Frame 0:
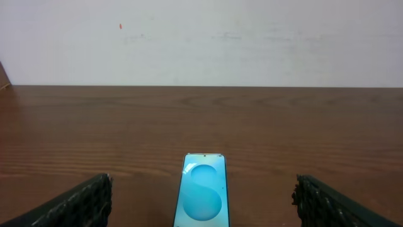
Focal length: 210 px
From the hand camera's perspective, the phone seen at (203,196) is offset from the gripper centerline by 15 cm down.
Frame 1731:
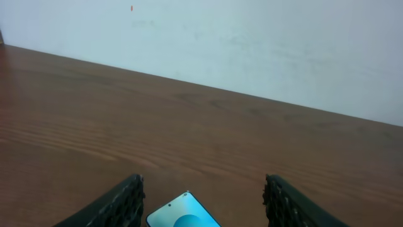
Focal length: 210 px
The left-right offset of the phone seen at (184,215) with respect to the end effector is 2 cm left.
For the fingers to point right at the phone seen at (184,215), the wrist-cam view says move down.
